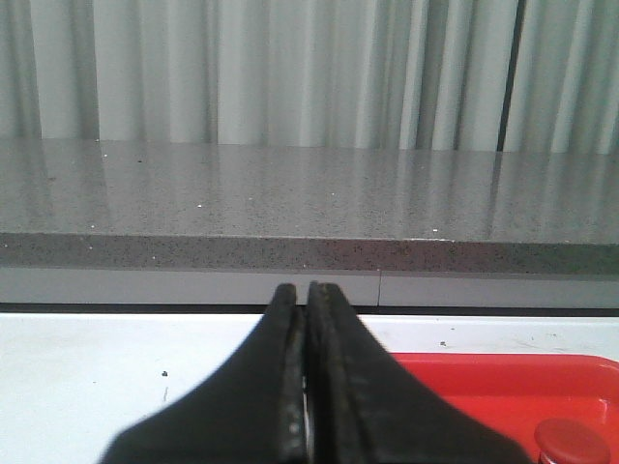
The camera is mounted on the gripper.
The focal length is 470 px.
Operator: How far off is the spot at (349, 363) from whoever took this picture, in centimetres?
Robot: approx. 8.0 cm
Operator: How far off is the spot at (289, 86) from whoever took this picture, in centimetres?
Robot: approx. 112.7 cm
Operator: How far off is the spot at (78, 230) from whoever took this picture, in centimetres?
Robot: approx. 52.8 cm
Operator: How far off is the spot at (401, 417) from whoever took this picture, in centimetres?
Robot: approx. 6.4 cm
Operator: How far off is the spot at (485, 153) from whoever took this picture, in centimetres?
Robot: approx. 113.5 cm
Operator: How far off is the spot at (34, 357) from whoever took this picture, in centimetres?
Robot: approx. 46.2 cm
